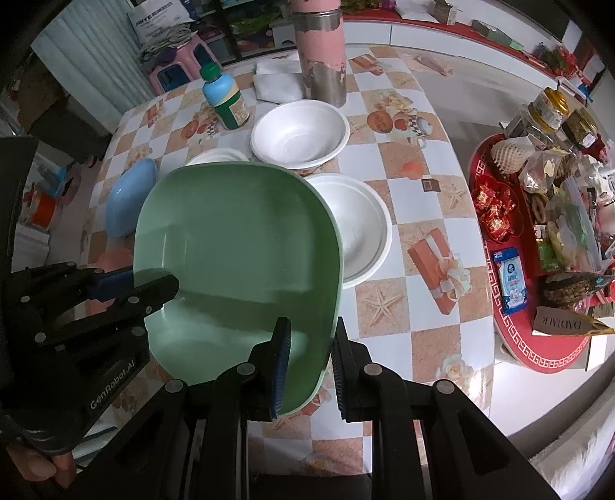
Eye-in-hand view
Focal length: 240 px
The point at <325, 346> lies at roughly 112mm from the camera.
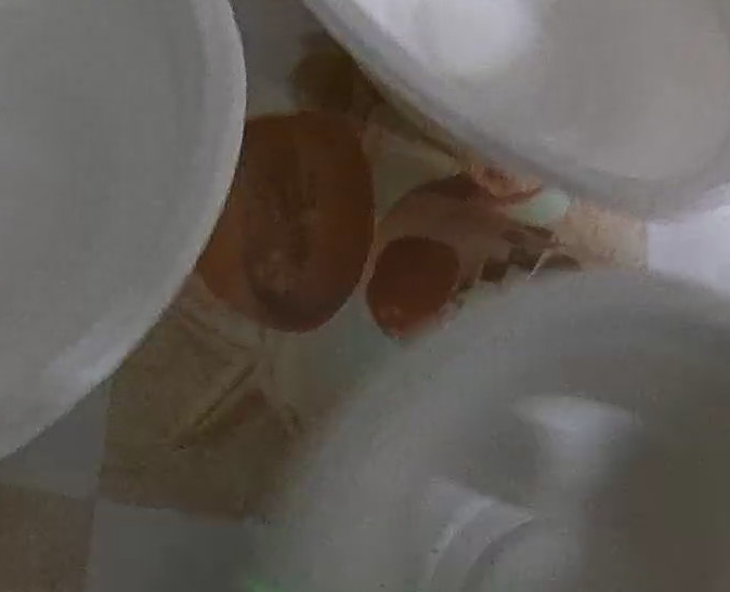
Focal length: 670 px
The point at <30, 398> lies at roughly 82mm from the camera.
